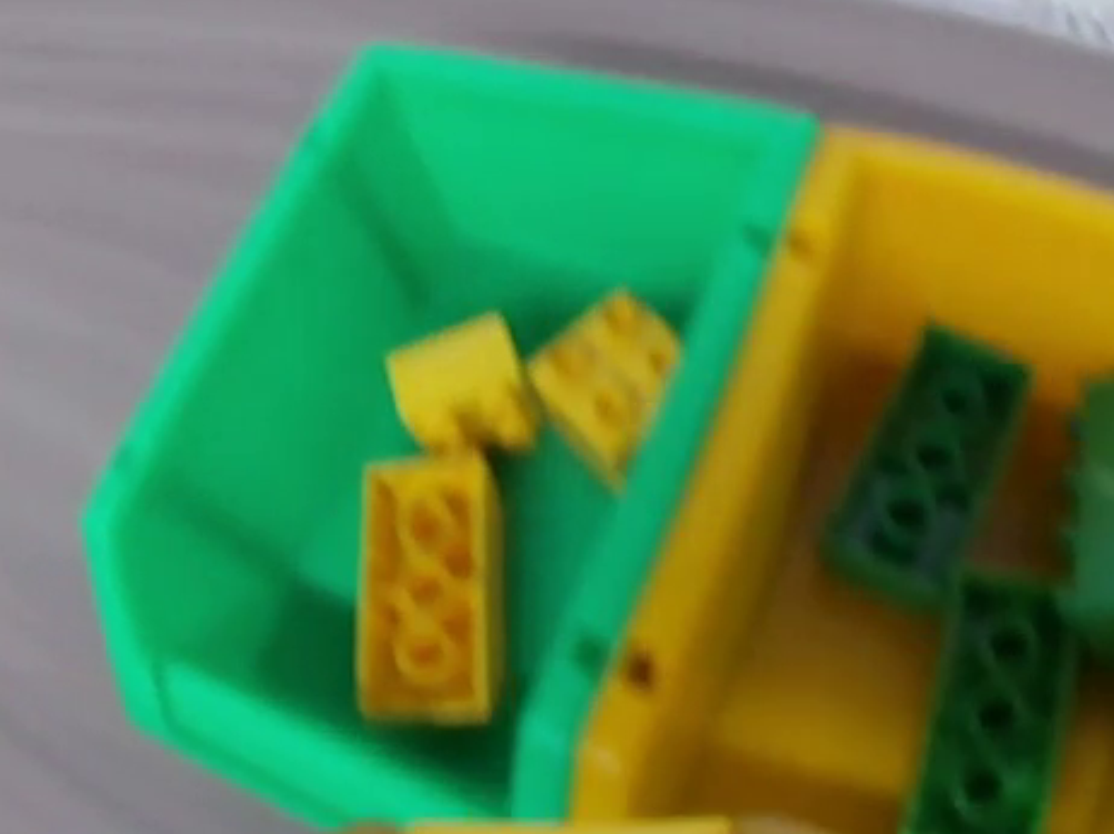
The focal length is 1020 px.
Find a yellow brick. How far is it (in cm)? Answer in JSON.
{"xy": [456, 382], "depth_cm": 25.0}
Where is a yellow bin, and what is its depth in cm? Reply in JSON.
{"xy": [772, 688], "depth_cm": 23.0}
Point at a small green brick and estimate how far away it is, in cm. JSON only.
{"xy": [1006, 676], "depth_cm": 19.9}
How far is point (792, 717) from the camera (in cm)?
22.6
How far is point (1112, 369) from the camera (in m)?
0.22
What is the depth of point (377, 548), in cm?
24.3
